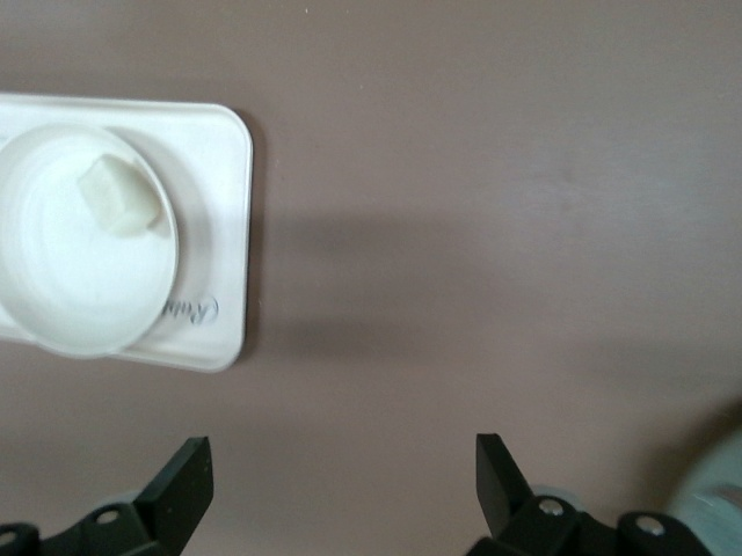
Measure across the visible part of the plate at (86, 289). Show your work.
True size: about 20.0 cm
Opposite edges: (88, 126), (88, 357)
Apparent size = 357 - 126 = 231 px
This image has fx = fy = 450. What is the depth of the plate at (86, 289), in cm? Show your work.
Depth = focal length * true size / apparent size = 450 * 20.0 / 231 = 39.0 cm
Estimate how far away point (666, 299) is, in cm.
31.8
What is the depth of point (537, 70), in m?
0.314
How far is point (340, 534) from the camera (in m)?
0.395
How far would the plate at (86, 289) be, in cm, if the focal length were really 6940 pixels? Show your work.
Depth = focal length * true size / apparent size = 6940 * 20.0 / 231 = 600.9 cm
